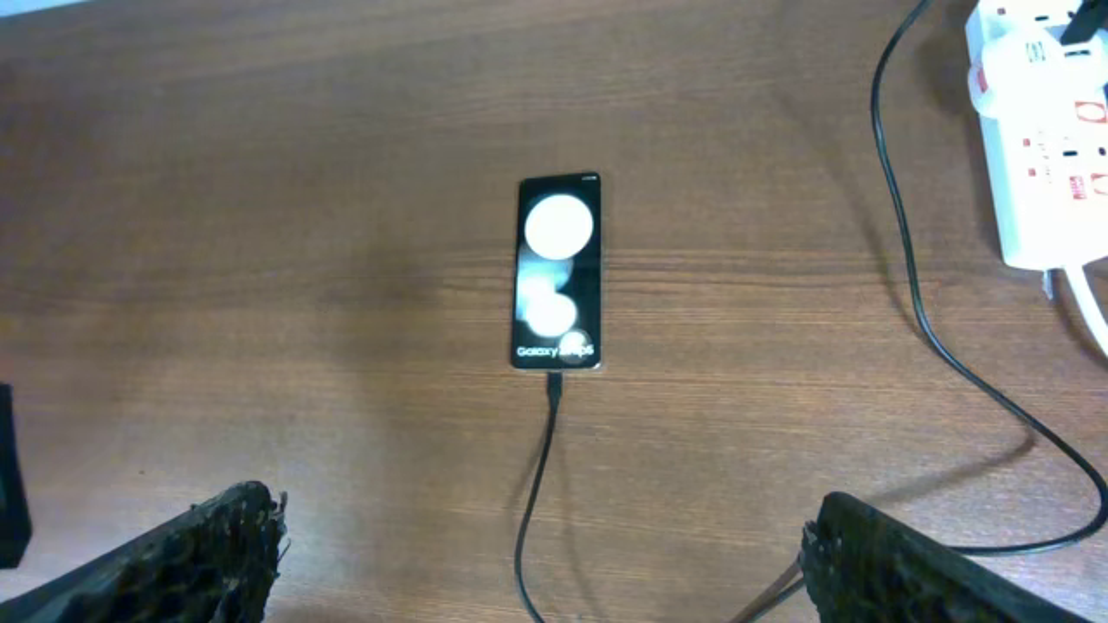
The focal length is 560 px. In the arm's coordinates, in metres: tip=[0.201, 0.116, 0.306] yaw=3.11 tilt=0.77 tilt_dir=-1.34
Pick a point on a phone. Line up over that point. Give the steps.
Phone: pixel (560, 248)
Spot straight below the gripper: (660, 496)
Offset right in the image ≈ -0.071 m
Offset up in the image ≈ 0.193 m
Image right, in the arm's axes = (cos(yaw), sin(yaw)) = (cos(3.11), sin(3.11)) = (-1.000, 0.032)
Image up, in the arm's axes = (-sin(yaw), cos(yaw)) = (-0.032, -1.000)
Move = offset right × image right + offset up × image up = -0.071 × (-1.000, 0.032) + 0.193 × (-0.032, -1.000) = (0.065, -0.195) m
Target = tip + move = (0.201, 0.116) + (0.065, -0.195) = (0.266, -0.079) m
Distance to move = √(0.065² + (-0.195)²) = 0.206 m
Lined up already (within 0.02 m)? 0.206 ≥ 0.02, so no
